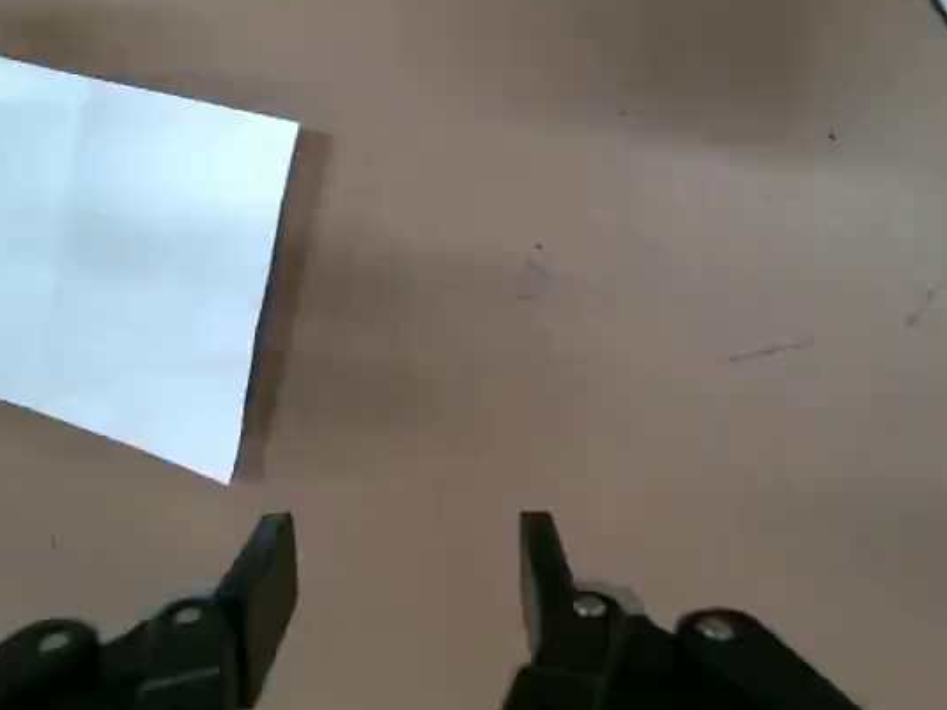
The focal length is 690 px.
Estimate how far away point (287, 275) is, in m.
0.39
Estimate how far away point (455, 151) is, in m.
0.37
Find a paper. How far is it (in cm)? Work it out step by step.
Position in the image: (75, 268)
Opposite edges: (24, 405), (96, 80)
Size in pixels = √((96 - 24)² + (405 - 80)²) = 333 px
Real size ≈ 20.7 cm
Depth = focal length × real size / size in pixels = 690 × 20.7 / 333 = 42.9 cm
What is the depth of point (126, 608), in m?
0.43
